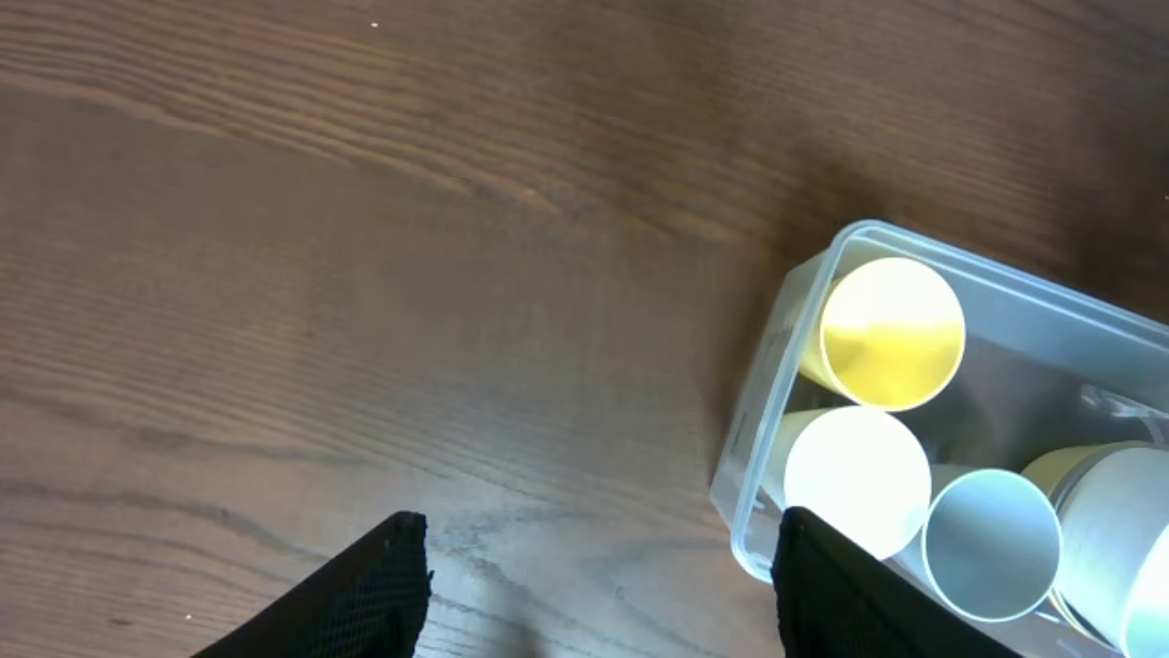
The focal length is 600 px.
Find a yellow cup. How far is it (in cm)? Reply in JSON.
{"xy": [886, 346], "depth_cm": 32.7}
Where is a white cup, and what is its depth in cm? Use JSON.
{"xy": [846, 468], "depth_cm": 29.6}
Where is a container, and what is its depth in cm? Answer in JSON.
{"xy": [1056, 386], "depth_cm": 39.0}
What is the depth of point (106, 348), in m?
0.369
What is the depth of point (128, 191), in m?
0.374
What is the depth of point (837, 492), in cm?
29.5
